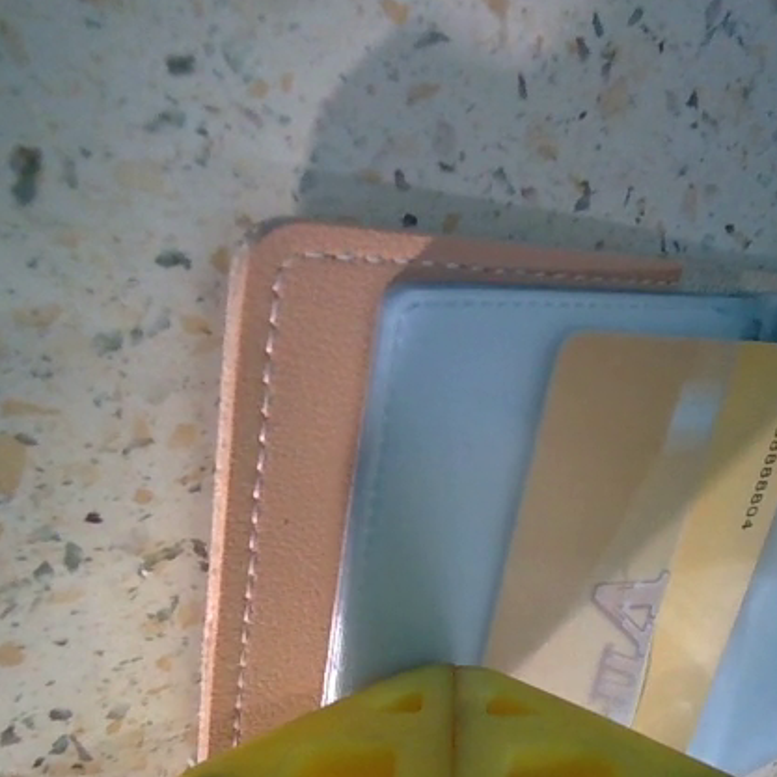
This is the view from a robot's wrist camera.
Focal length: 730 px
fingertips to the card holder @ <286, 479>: 1.6 in
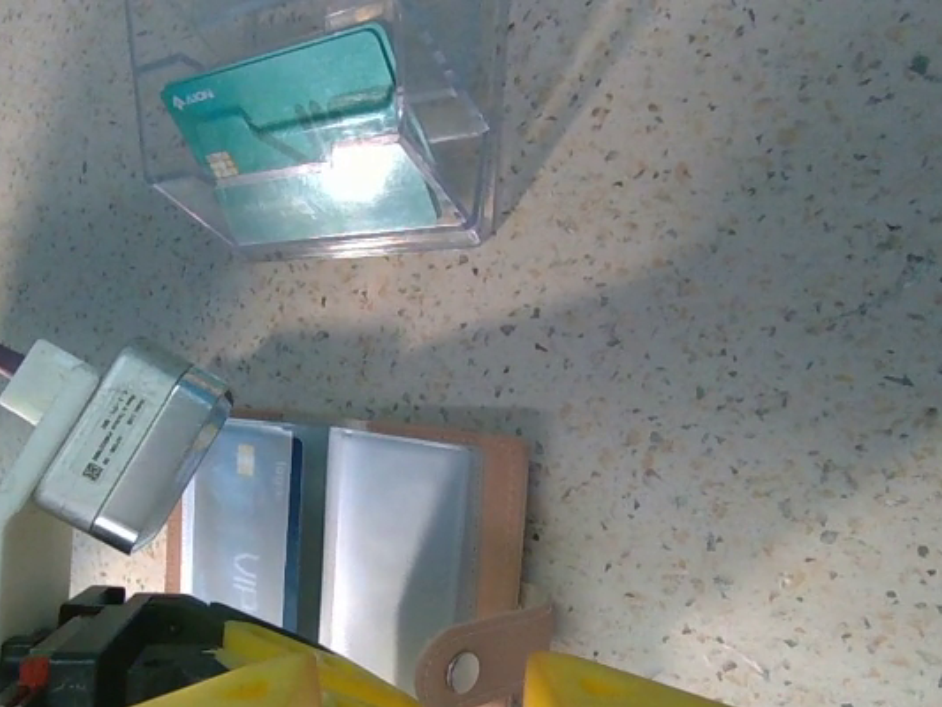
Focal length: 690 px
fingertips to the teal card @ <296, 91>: 6.7 in
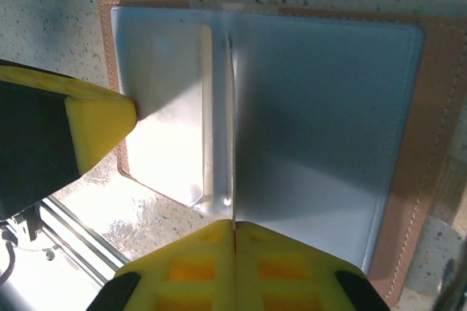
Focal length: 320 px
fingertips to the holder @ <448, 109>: 2.9 in
